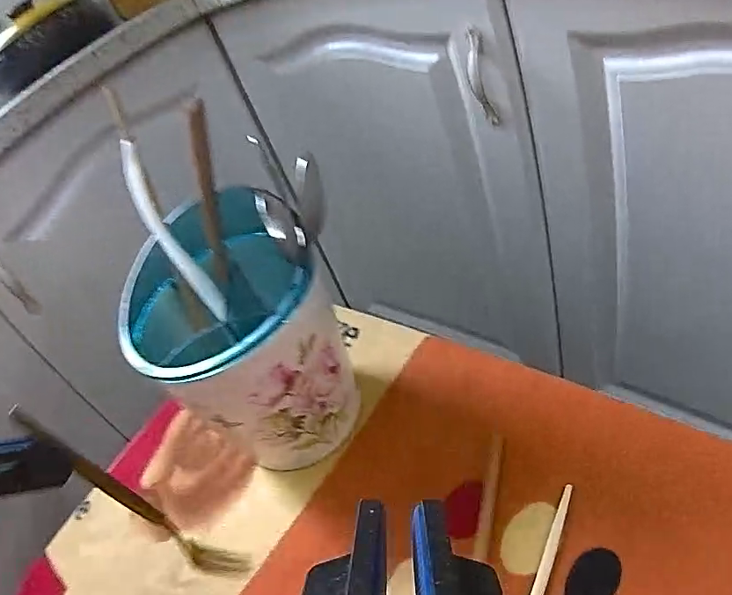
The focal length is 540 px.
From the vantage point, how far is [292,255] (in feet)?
0.885

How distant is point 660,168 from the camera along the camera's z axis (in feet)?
1.466

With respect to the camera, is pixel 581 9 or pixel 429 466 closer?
pixel 429 466

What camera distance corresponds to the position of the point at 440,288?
83.4cm

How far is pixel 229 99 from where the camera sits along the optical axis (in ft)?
2.523

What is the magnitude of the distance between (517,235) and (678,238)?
206mm

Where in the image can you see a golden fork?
(144,507)

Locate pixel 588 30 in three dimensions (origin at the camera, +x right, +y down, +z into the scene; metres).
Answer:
(0.186, -0.238, 0.402)

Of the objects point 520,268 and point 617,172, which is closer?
point 617,172

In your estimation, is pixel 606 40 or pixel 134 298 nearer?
pixel 134 298

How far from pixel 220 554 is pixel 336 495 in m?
0.085

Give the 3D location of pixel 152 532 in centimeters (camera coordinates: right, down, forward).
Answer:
(-15.2, 15.9, 33.2)

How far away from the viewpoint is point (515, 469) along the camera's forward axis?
0.283 m

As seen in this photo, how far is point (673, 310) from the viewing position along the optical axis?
0.546m

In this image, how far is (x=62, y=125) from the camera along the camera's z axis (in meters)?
0.586

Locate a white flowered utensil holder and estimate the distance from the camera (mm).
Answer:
(296, 390), 286 mm

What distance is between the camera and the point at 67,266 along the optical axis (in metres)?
0.644

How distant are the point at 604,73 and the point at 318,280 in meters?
0.333

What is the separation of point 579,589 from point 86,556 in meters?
0.340
